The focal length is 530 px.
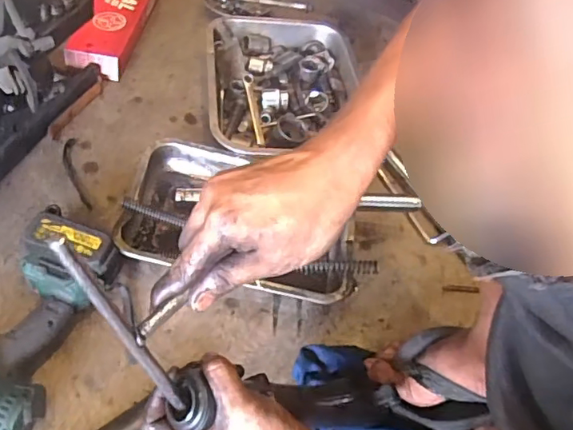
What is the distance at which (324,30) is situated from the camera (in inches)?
40.30

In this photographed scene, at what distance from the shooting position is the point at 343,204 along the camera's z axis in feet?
1.06

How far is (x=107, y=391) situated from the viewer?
0.59 m

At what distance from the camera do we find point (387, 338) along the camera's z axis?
2.322 feet

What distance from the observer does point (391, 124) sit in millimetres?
329

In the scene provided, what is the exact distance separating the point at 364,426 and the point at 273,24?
29.28 inches

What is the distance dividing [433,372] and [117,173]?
0.52 meters

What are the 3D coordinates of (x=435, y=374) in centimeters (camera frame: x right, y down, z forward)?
(15.1, 16.5, 59.0)

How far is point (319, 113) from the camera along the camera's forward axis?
89.9 centimetres

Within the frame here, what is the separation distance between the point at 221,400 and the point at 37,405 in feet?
0.84

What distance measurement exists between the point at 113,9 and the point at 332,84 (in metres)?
0.46

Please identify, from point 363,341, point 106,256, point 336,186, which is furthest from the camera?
point 363,341

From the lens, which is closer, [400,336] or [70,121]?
[400,336]

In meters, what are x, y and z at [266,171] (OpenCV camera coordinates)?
(-0.014, -0.027, 0.323)

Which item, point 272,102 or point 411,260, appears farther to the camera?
point 272,102

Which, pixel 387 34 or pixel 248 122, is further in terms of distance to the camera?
pixel 387 34

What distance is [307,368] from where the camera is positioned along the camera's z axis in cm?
62.8

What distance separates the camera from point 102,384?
59.8 cm

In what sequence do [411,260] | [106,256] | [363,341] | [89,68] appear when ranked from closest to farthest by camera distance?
[106,256], [363,341], [411,260], [89,68]

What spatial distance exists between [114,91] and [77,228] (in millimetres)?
382

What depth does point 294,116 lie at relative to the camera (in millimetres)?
913

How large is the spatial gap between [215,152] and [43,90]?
10.44 inches

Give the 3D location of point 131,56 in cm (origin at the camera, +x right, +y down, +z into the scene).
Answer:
(-30.1, -30.8, 96.9)
